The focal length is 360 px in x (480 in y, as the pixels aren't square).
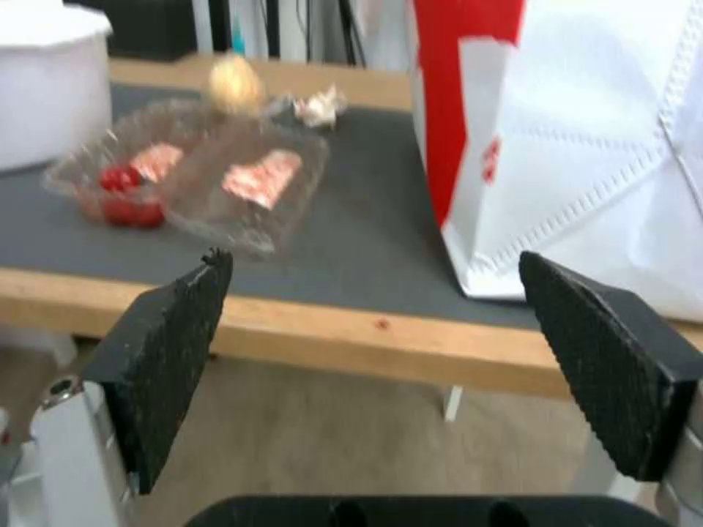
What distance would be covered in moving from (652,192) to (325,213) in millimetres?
253

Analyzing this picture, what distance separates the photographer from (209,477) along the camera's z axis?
99.1 cm

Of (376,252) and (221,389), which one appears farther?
(221,389)

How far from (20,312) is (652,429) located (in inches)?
14.12

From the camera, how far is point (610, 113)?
0.220m

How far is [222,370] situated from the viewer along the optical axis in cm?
120.6

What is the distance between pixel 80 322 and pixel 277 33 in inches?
54.89

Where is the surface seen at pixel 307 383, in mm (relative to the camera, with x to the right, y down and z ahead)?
(-151, 305, 1184)

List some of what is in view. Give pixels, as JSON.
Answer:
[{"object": "clear hinged plastic tray", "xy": [198, 183]}]

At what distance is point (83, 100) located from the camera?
38.3cm

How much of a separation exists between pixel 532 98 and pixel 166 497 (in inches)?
43.78

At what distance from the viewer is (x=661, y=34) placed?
202mm

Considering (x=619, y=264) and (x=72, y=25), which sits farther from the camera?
(x=72, y=25)

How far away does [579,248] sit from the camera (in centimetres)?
25.4

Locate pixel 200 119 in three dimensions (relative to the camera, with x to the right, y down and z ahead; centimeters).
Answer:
(-19.5, -13.6, 45.6)

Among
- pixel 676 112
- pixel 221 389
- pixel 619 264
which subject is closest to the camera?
pixel 676 112

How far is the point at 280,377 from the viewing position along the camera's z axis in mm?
1198

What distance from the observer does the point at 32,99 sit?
1.116ft
